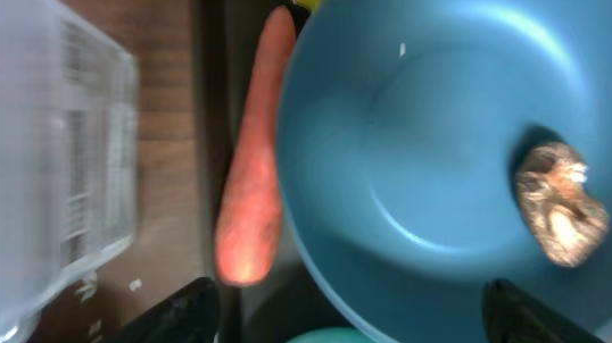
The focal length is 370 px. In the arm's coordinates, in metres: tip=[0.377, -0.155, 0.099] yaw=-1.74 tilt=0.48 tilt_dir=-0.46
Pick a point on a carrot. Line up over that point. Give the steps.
Carrot: pixel (251, 210)
Spot straight below the gripper: (328, 242)
Gap right in the picture: about -0.035 m
Gap up in the picture: about 0.014 m
Picture right, in the arm's axes = (cos(yaw), sin(yaw)) = (cos(-1.74), sin(-1.74)) = (-0.168, -0.986)
Picture up, in the arm's axes = (-sin(yaw), cos(yaw)) = (0.986, -0.168)
Move = gap right * picture right + gap up * picture up = -0.035 * (-0.168, -0.986) + 0.014 * (0.986, -0.168) = (0.020, 0.032) m
New position = tip + move = (0.377, -0.155) + (0.020, 0.032) = (0.397, -0.123) m
Distance to move = sqrt(0.020^2 + 0.032^2) = 0.038 m
Already lined up (within 0.02 m)? 0.038 >= 0.02, so no
